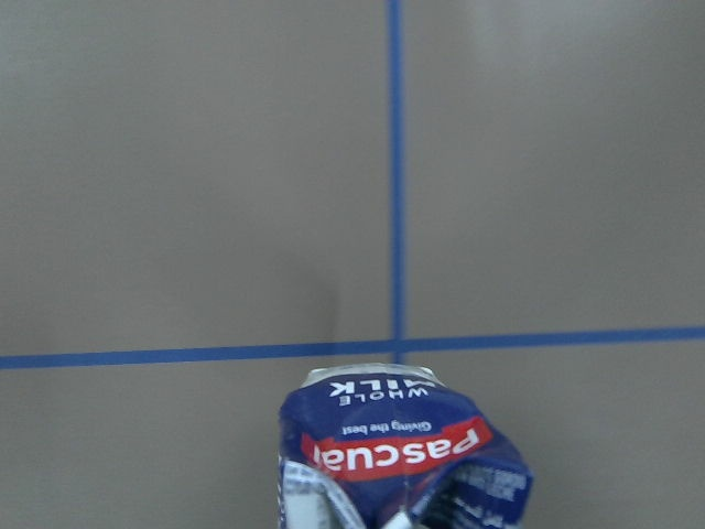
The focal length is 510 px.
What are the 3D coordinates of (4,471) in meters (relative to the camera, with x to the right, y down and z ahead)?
(-0.277, 0.162, 0.405)

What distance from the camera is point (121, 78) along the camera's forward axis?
15.53 inches

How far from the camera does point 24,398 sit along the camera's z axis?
403 mm

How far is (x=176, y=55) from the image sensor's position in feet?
1.293

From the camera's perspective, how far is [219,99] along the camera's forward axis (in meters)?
0.395

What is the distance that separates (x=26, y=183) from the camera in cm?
39.7

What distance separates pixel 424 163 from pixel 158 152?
20.6 centimetres

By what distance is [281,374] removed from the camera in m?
0.403

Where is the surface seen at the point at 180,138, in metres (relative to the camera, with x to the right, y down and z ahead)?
(-0.134, -0.100, 0.396)

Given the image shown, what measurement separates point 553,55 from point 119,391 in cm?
42.7

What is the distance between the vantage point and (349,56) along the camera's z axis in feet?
1.293

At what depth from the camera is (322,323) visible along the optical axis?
0.401 meters

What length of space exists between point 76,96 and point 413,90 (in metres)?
0.260

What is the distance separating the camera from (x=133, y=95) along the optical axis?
395 millimetres

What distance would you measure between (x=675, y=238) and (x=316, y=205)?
0.923 ft

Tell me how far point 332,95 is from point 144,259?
0.193 metres

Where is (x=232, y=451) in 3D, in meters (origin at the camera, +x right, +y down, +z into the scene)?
(-0.095, 0.145, 0.405)

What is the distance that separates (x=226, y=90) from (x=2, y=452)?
13.22 inches
